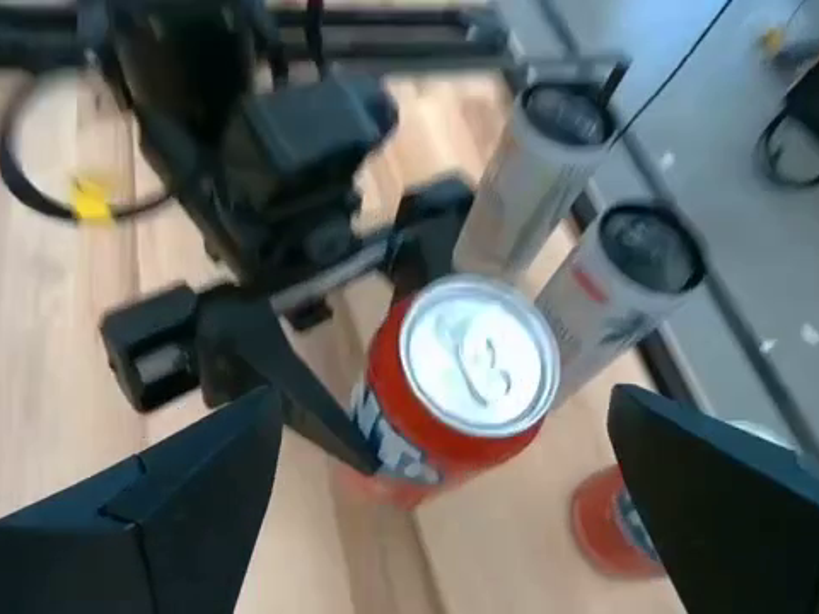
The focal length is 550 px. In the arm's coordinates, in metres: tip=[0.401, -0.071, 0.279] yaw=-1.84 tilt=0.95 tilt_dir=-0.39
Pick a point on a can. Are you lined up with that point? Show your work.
Can: pixel (550, 154)
Going straight down, the gripper lands at: (344, 584)
Offset right in the picture: about 0.082 m
Offset up in the picture: about 0.184 m
Picture right, in the arm's axes = (cos(yaw), sin(yaw)) = (cos(-1.84), sin(-1.84)) = (-0.266, -0.964)
Picture up, in the arm's axes = (-sin(yaw), cos(yaw)) = (0.964, -0.266)
Move = offset right * picture right + offset up * picture up = 0.082 * (-0.266, -0.964) + 0.184 * (0.964, -0.266) = (0.156, -0.128) m
Goal = tip + move = (0.401, -0.071) + (0.156, -0.128) = (0.557, -0.199) m
Length of the move = sqrt(0.156^2 + (-0.128)^2) = 0.202 m
Lined up (within 0.02 m)? 0.202 >= 0.02, so no
